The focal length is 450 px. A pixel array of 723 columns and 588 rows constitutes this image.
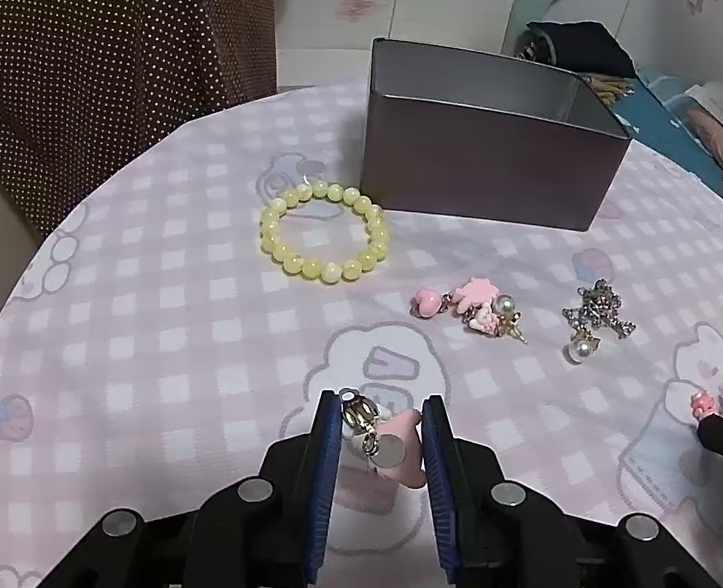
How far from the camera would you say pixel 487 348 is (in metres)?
0.19

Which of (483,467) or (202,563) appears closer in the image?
(202,563)

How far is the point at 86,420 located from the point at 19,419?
36 millimetres

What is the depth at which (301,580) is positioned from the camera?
66mm

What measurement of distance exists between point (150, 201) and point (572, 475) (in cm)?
25.3

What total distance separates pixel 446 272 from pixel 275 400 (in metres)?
0.10

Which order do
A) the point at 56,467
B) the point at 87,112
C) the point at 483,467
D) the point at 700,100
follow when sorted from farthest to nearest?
the point at 700,100 > the point at 87,112 > the point at 56,467 > the point at 483,467

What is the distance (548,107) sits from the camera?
0.28 meters

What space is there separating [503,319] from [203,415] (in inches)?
5.28

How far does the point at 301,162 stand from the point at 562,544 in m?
0.25

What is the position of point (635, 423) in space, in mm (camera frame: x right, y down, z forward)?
(121, 58, 166)

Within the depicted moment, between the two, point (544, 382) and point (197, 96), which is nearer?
point (544, 382)

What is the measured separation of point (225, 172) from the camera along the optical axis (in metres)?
0.26

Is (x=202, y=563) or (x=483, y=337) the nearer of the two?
(x=202, y=563)

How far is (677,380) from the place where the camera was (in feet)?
0.60

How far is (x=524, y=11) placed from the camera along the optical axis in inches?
44.53

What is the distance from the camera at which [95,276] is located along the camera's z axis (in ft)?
0.65

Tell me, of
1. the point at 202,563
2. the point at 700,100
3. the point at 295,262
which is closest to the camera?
the point at 202,563

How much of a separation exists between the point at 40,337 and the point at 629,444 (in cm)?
27.0

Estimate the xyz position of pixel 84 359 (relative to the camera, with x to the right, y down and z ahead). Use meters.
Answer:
(-0.121, 0.028, 0.167)

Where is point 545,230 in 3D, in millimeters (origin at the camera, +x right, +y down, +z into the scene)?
(107, -37, 245)

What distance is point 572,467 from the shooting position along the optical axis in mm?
154

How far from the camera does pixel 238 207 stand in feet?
0.77
